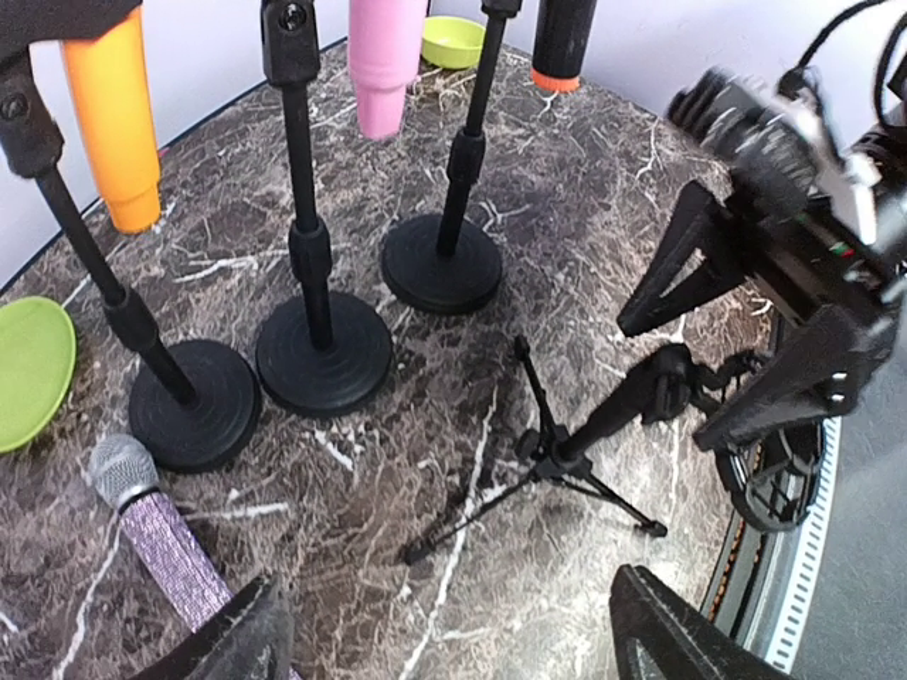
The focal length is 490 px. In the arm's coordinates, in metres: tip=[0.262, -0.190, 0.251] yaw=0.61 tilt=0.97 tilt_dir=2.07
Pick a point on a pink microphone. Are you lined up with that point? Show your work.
Pink microphone: pixel (386, 27)
Going straight down, the gripper lands at: (397, 603)
Error right in the picture: about -0.026 m
Error up in the picture: about 0.193 m
Picture right, in the arm's axes = (cos(yaw), sin(yaw)) = (cos(0.61), sin(0.61)) = (0.820, 0.573)
Picture up, in the arm's axes = (-sin(yaw), cos(yaw)) = (-0.573, 0.820)
Move = error right * picture right + error up * picture up = -0.026 * (0.820, 0.573) + 0.193 * (-0.573, 0.820) = (-0.132, 0.143) m
Target = tip + move = (0.262, -0.190) + (-0.132, 0.143) = (0.130, -0.047) m
Distance to move = sqrt((-0.132)^2 + 0.143^2) = 0.195 m
Lined up (within 0.02 m)? 0.195 >= 0.02, so no
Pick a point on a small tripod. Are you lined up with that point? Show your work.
Small tripod: pixel (666, 381)
Going straight down, the gripper lands at: (397, 603)
Error right in the picture: about 0.103 m
Error up in the picture: about 0.082 m
Picture right, in the arm's axes = (cos(yaw), sin(yaw)) = (cos(0.61), sin(0.61)) = (0.820, 0.573)
Picture up, in the arm's axes = (-sin(yaw), cos(yaw)) = (-0.573, 0.820)
Move = error right * picture right + error up * picture up = 0.103 * (0.820, 0.573) + 0.082 * (-0.573, 0.820) = (0.037, 0.126) m
Target = tip + move = (0.262, -0.190) + (0.037, 0.126) = (0.299, -0.064) m
Distance to move = sqrt(0.037^2 + 0.126^2) = 0.131 m
Lined up (within 0.02 m)? 0.131 >= 0.02, so no
